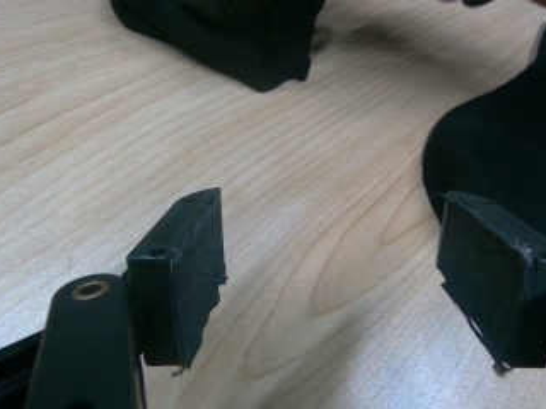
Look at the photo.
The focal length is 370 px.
Estimate depth: the spot at x=214, y=385. [centimeters] Reply in plain English. Answer: 10.3 cm from the camera.
From the spot at x=186, y=145, how far is the spot at x=214, y=385 in centimeters? Reply in plain English. Answer: About 8.8 cm.
Does the spot at x=331, y=109 sit beyond the 10 cm mark from the camera? Answer yes or no. Answer: Yes.
Along the viewing direction, how far away is the spot at x=186, y=145 in centimeters? Reply in plain English. Answer: 14.9 cm, roughly.
The spot at x=278, y=53 or the spot at x=538, y=319: which one is nearer the camera? Reply in plain English. Answer: It looks like the spot at x=538, y=319 is nearer.
Give the 3D distance separating the spot at x=538, y=319 and the spot at x=278, y=53. [centimeters] Reply in plain English. Answer: Looks like 14.8 cm.
What's the camera-distance offset of the spot at x=333, y=138 beyond the spot at x=28, y=322 in centimeters? Reply in plain English. Answer: 5.9 cm.
